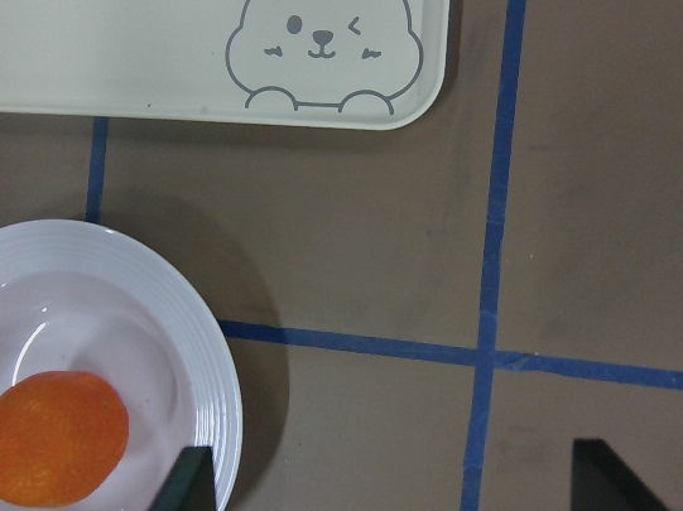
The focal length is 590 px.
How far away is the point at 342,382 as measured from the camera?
346mm

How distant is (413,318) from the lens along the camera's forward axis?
1.109 ft

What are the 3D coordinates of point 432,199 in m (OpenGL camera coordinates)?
(0.052, 0.032, -0.333)

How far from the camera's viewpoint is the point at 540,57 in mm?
320

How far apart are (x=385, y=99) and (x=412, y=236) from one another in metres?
0.08

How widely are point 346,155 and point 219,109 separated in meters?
0.08

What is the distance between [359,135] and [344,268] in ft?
0.25

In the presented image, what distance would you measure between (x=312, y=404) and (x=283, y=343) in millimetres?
40

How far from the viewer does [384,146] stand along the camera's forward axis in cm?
33.6

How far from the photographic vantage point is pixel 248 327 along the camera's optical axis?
1.162ft

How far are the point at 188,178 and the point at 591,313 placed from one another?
9.65 inches

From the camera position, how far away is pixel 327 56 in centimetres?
33.7

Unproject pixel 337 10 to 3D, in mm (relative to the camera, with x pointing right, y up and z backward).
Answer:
(-2, 141, -335)

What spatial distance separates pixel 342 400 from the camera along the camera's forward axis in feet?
1.14

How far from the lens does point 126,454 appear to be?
0.37 meters

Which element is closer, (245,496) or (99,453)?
(99,453)

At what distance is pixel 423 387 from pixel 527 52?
7.77 inches

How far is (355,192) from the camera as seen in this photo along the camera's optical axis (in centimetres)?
34.0

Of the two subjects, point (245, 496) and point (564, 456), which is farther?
point (245, 496)

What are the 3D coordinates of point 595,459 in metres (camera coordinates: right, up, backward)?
(0.057, -0.046, -0.133)
